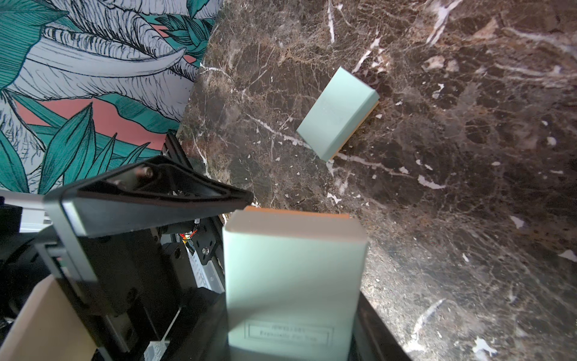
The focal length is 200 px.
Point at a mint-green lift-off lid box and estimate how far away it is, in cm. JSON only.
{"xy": [347, 100], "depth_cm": 20.8}
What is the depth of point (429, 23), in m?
0.19
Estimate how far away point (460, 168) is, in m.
0.17
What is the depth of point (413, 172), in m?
0.19
